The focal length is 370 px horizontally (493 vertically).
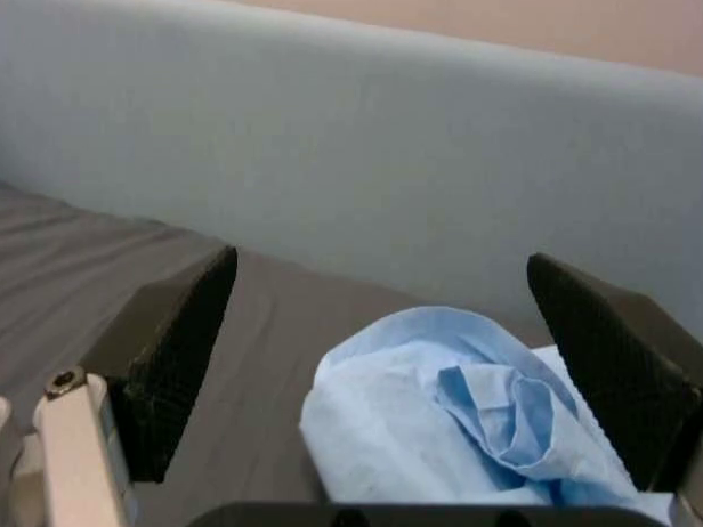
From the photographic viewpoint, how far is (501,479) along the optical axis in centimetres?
31.3

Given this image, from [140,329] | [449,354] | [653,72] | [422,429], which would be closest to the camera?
[140,329]

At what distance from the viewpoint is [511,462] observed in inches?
12.23

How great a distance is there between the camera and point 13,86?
792 mm

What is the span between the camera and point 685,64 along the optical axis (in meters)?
0.73

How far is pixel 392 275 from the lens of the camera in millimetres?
758

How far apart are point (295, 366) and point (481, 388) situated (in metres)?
0.23

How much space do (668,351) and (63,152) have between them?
3.402 feet

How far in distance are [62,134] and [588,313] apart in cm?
101.3

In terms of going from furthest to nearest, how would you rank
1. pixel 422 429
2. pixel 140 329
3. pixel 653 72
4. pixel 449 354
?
pixel 653 72 > pixel 449 354 > pixel 422 429 > pixel 140 329

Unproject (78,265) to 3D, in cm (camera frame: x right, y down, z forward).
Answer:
(-42.2, 0.2, 56.4)

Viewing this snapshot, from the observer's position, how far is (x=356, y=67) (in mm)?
679

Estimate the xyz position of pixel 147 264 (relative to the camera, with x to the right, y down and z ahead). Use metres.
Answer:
(-0.336, 0.001, 0.606)

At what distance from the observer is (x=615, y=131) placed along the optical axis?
0.64 metres

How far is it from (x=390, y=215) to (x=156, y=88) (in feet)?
1.67

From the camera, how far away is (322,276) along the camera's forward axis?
0.68 metres

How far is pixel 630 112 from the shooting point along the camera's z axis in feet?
2.06

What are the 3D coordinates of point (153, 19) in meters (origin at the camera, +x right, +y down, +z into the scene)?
(-0.387, -0.357, 0.716)

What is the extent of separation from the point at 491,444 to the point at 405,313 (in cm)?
14.3

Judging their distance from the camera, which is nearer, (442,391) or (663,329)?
(663,329)

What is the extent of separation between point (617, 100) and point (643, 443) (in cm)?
71.3

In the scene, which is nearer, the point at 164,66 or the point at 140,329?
the point at 140,329

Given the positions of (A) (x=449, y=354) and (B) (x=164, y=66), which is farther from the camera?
(B) (x=164, y=66)
